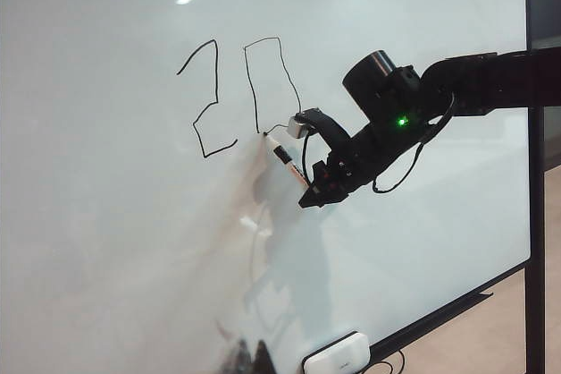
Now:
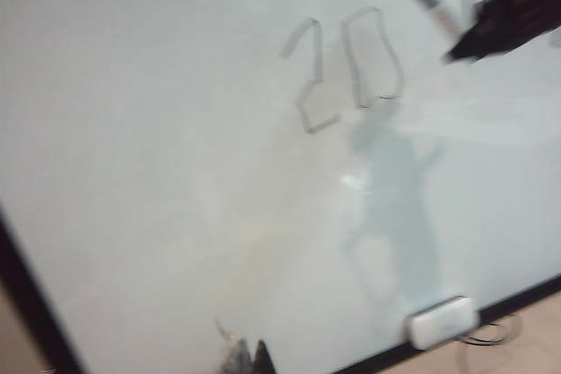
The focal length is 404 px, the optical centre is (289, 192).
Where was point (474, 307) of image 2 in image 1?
[368, 343]
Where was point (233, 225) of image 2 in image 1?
[108, 258]
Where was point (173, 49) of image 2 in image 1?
[43, 47]
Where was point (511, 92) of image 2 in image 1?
hidden
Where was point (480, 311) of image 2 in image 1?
[373, 347]
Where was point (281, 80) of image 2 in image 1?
[174, 97]
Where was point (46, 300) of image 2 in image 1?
out of view
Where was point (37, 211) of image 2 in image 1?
out of view
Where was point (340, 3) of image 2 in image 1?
[240, 26]
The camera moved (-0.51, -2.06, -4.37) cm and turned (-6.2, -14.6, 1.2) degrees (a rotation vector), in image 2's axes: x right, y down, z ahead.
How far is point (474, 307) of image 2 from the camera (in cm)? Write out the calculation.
Same point in image 1: (368, 343)
Lens distortion: small
Without the rotation = (368, 343) rotated by (6.2, 14.6, -1.2) degrees = (481, 303)
Parallax in x = 481 - 474 = 7 px, too small to triangulate
Depth ~ 74.2 cm
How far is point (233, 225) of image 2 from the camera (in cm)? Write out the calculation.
Same point in image 1: (108, 258)
Lens distortion: small
Without the rotation = (108, 258) rotated by (6.2, 14.6, -1.2) degrees = (223, 213)
Parallax in y = 213 - 225 = -12 px
Pixels from centre = 213 - 192 = 21 px
Depth = (focal length * move down - pixels from centre * move ahead) / parallax = (404 * (-2.06) - 21 * (-4.37)) / (-12) = (-832.24 - (-91.77)) / (-12) = -740.47 / (-12) = 61.7 cm
